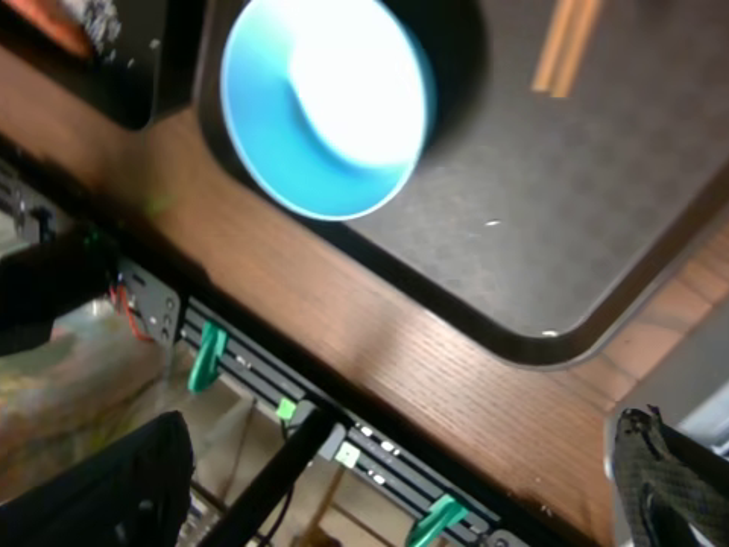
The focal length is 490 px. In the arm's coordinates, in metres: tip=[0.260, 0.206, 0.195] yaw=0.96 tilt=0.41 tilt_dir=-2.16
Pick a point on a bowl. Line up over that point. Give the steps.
Bowl: pixel (327, 78)
Spot straight below the gripper: (546, 188)
Gap right in the image: about -0.132 m
Gap up in the image: about 0.051 m
Image right, in the arm's axes = (cos(yaw), sin(yaw)) = (cos(0.96), sin(0.96)) = (0.574, 0.819)
Image up, in the arm's axes = (-sin(yaw), cos(yaw)) = (-0.819, 0.574)
Move = gap right * image right + gap up * image up = -0.132 * (0.574, 0.819) + 0.051 * (-0.819, 0.574) = (-0.118, -0.079) m
New position = tip + move = (0.260, 0.206) + (-0.118, -0.079) = (0.142, 0.127) m
Length of the move = sqrt((-0.118)^2 + (-0.079)^2) = 0.142 m
Lined up before moving (within 0.02 m)? 0.142 >= 0.02, so no
